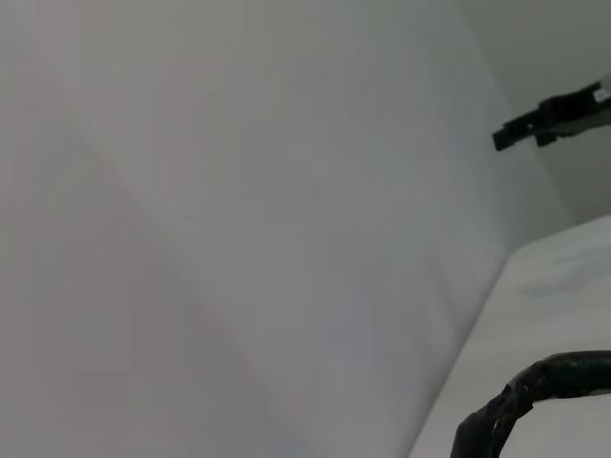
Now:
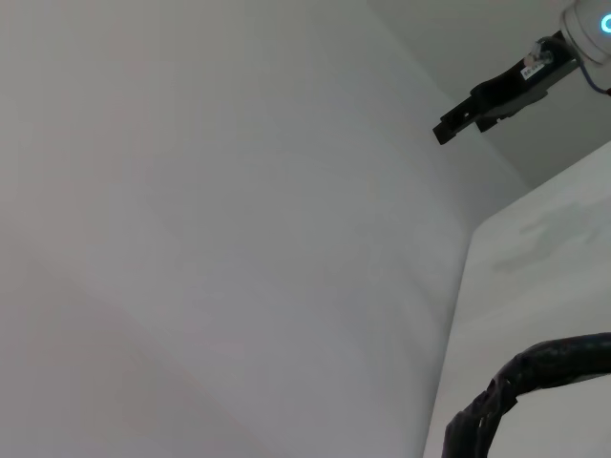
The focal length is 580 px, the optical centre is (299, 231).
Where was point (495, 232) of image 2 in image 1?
[530, 259]
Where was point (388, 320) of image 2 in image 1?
[404, 315]
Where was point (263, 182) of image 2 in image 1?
[314, 154]
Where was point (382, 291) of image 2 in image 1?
[405, 287]
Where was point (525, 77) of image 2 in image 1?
[597, 99]
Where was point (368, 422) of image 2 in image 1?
[364, 406]
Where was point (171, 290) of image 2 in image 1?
[205, 231]
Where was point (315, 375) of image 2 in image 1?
[323, 347]
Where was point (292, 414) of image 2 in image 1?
[293, 377]
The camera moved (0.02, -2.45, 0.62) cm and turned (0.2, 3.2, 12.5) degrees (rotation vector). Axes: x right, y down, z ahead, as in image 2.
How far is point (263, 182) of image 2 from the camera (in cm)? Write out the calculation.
In image 1: (314, 154)
Lens distortion: small
Corrected for the turn = (314, 154) rotated by (-0.2, -3.2, -12.5) degrees = (265, 158)
Shift in y = 158 - 182 = -24 px
Pixels from centre = 158 - 231 = -73 px
Depth = (focal length * move down - pixels from centre * move ahead) / shift = (580 * (-2.45) - (-73) * 0.62) / (-24) = (-1421 - (-45.26)) / (-24) = -1375.74 / (-24) = 57.3 cm
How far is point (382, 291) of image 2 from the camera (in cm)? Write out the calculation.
In image 1: (405, 287)
Lens distortion: small
Corrected for the turn = (405, 287) rotated by (-0.2, -3.2, -12.5) degrees = (382, 268)
Shift in y = 268 - 291 = -23 px
Pixels from centre = 268 - 231 = 37 px
Depth = (focal length * move down - pixels from centre * move ahead) / shift = (580 * (-2.45) - 37 * 0.62) / (-23) = (-1421 - 22.94) / (-23) = -1443.94 / (-23) = 62.8 cm
